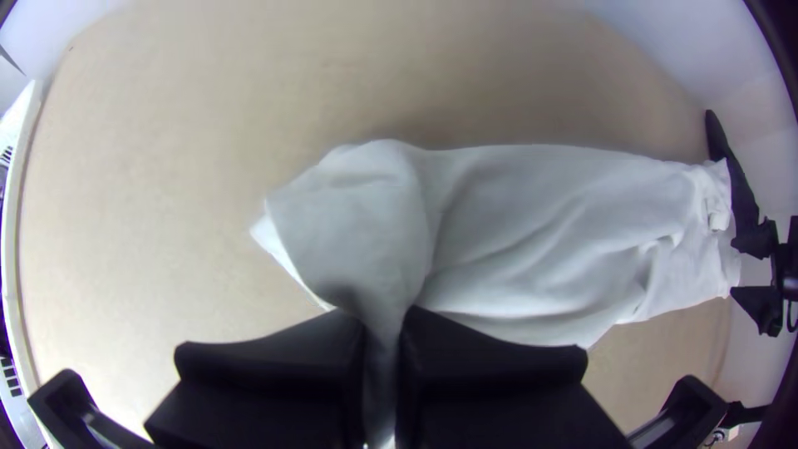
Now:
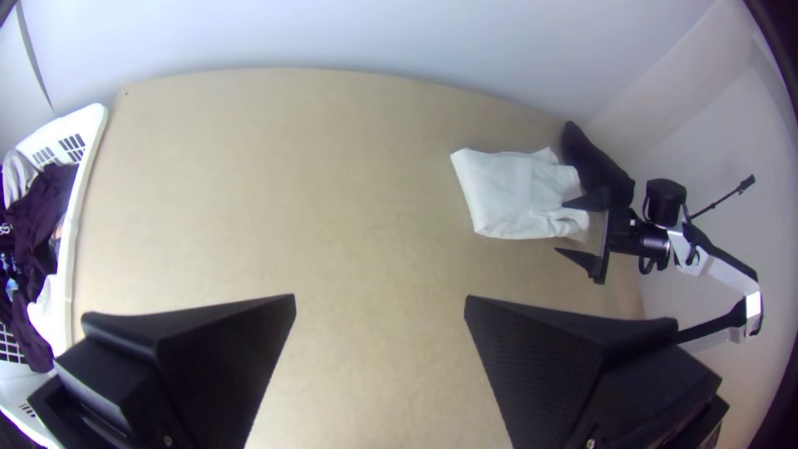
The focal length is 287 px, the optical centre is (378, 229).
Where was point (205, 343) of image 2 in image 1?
on the gripper
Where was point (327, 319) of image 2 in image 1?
out of view
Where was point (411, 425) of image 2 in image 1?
out of view
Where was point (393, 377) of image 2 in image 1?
out of view
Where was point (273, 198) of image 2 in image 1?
hidden
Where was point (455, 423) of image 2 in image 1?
out of view
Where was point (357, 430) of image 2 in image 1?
out of view
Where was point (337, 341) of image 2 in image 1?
out of view
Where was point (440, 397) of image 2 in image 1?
out of view
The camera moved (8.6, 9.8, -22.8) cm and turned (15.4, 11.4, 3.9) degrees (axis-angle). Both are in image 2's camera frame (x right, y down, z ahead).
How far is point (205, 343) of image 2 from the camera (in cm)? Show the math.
In image 1: it moves with the camera, so can't triangulate
Depth by eye ≈ 5.3 cm
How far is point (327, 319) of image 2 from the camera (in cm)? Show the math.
In image 1: out of view, so can't triangulate
Depth by eye ≈ 30.3 cm
